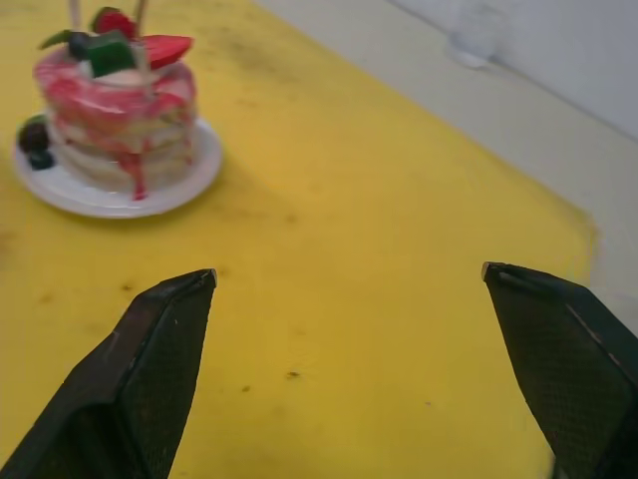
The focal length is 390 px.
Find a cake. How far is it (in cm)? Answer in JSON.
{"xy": [118, 89], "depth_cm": 19.6}
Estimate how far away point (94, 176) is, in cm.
22.2
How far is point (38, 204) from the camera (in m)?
0.226
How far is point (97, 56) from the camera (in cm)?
19.2
